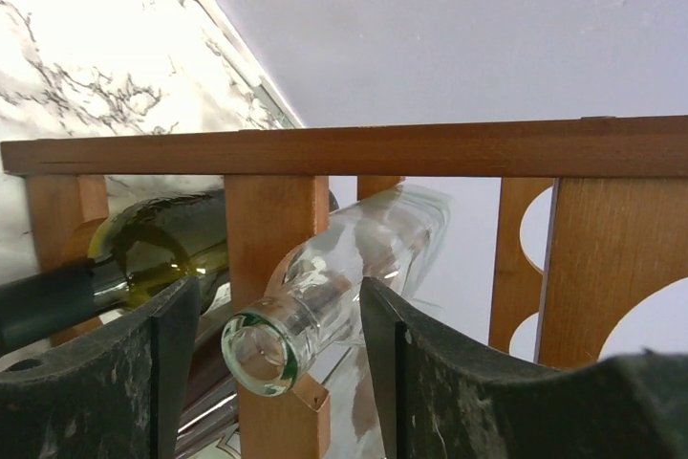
- gripper close to the green wine bottle @ 158,244: should it move right or left to line up?
1. left
2. right
- 1
- Camera-relative depth: does the green wine bottle @ 158,244 move closer or farther to get to the wine rack @ 619,162?
1. closer
2. farther
- 1
- Is the green wine bottle @ 158,244 found to the left or right of the wine rack @ 619,162 in this wrist-cam image?
1. left
2. right
- 1
